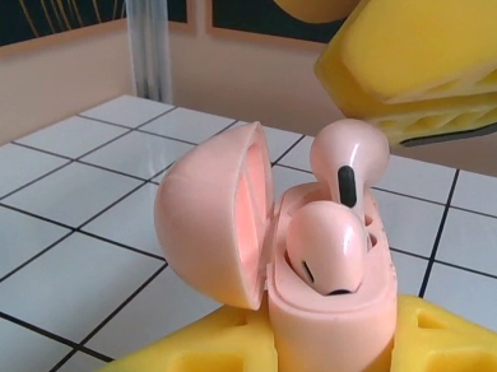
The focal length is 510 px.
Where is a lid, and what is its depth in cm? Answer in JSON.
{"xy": [214, 196], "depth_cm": 7.5}
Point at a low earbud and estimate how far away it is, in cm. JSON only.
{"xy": [325, 232], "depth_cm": 7.5}
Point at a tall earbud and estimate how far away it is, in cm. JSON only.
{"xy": [351, 149], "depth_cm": 9.0}
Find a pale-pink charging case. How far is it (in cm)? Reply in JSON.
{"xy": [221, 228], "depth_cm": 7.3}
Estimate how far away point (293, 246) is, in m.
0.078
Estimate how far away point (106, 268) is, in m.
0.402
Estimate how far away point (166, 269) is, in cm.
40.7
